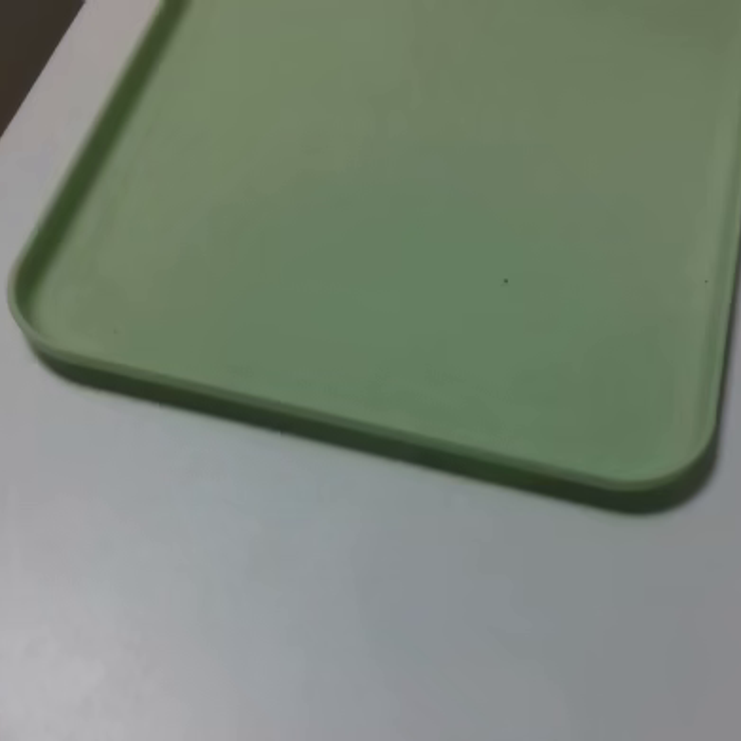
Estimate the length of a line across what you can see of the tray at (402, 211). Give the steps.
Actual size ≈ 27.5 cm
Edge pixels: (72, 169), (740, 260)
Apparent size = √((740 − 72)² + (260 − 169)²) = 674 px
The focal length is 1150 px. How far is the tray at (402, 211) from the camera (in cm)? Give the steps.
Depth = focal length × actual size ÷ apparent size = 1150 × 27.5 ÷ 674 = 46.9 cm
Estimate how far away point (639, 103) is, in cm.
52.1
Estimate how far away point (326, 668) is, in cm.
37.3
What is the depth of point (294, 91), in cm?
51.4
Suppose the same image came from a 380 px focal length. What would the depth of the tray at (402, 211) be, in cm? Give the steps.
Depth = focal length × actual size ÷ apparent size = 380 × 27.5 ÷ 674 = 15.5 cm
